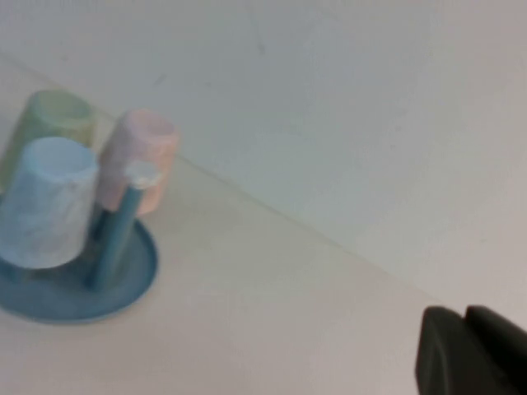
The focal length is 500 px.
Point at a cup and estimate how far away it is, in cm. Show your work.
Pixel: (46, 205)
Edge pixels: (34, 268), (59, 138)
Size in pixels = √((59 - 34)² + (268 - 138)²) = 132 px
True size ≈ 10.8 cm
Distance from the camera = focal length × true size / size in pixels = 500 × 10.8 / 132 = 40.9 cm
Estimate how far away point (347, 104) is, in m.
0.641
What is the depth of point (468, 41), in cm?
56.4
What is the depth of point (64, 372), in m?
0.407
